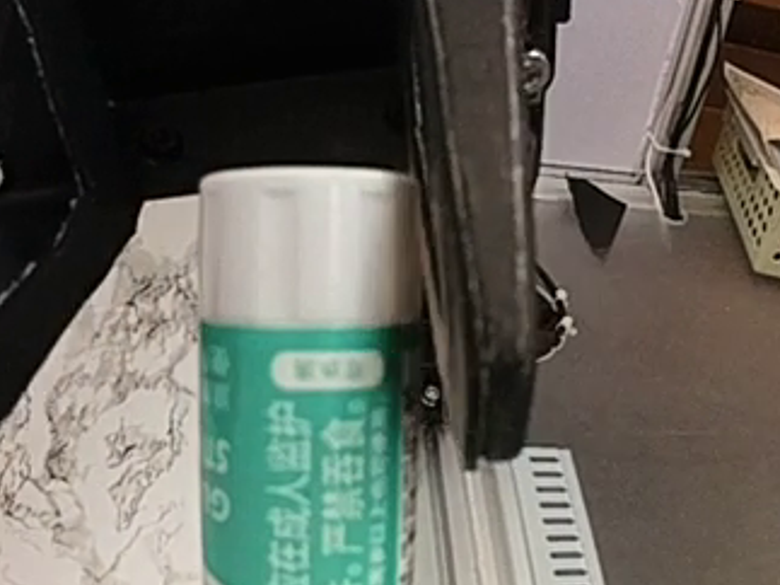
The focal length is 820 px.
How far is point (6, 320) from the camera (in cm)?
8.3
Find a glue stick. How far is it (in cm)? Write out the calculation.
Position in the image: (310, 250)
Opposite edges: (204, 491), (411, 491)
Size in pixels = 411 - 204 = 207 px
Real size ≈ 1.7 cm
Distance from the camera = focal length * real size / size in pixels = 820 * 1.7 / 207 = 6.7 cm
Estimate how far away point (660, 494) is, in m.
0.426
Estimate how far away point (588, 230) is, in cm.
63.7
